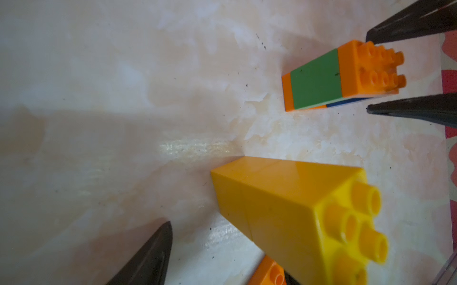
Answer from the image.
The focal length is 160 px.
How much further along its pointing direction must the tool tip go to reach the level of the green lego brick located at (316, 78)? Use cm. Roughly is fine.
6 centimeters more.
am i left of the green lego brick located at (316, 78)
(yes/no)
yes
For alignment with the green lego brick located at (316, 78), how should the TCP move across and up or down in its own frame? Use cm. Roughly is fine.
Go 7 centimeters right and 7 centimeters up.
